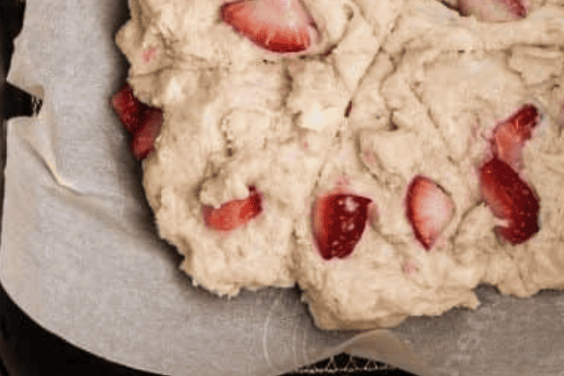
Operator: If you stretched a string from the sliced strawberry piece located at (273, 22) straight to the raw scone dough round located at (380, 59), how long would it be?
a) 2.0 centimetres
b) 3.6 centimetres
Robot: b
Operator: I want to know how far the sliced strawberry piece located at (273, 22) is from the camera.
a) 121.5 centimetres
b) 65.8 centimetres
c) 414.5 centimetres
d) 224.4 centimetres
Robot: b
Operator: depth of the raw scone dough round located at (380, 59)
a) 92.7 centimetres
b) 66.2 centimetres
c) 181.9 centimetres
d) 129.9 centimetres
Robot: b
